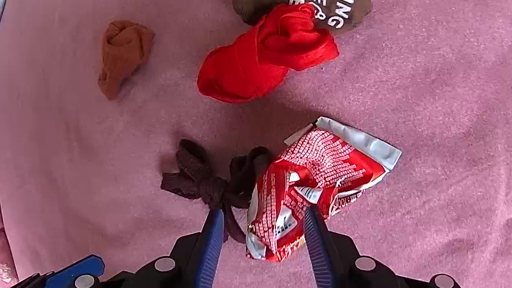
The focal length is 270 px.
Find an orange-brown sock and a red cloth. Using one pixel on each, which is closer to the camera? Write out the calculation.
Orange-brown sock: pixel (125, 40), depth ≈ 22.1 cm
Red cloth: pixel (239, 72), depth ≈ 15.9 cm
Depths: 15.9 < 22.1
Answer: red cloth
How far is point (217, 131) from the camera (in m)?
0.21
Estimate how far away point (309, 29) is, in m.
0.14
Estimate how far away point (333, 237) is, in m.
0.10
